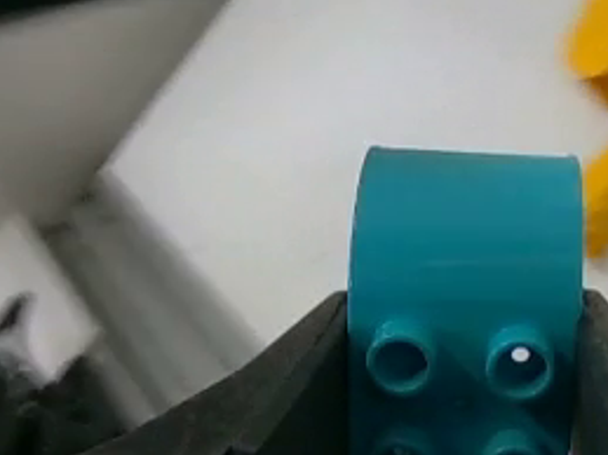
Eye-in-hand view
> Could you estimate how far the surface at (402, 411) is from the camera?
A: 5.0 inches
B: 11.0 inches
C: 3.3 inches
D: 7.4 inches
A: 5.0 inches
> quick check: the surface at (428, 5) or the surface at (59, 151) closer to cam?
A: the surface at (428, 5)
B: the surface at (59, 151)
A: the surface at (428, 5)
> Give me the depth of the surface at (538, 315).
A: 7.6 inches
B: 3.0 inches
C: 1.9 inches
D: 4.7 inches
D: 4.7 inches
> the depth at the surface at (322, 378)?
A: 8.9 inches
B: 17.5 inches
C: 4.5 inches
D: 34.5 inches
C: 4.5 inches
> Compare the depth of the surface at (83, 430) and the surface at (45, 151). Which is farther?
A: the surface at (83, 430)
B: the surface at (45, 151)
B: the surface at (45, 151)
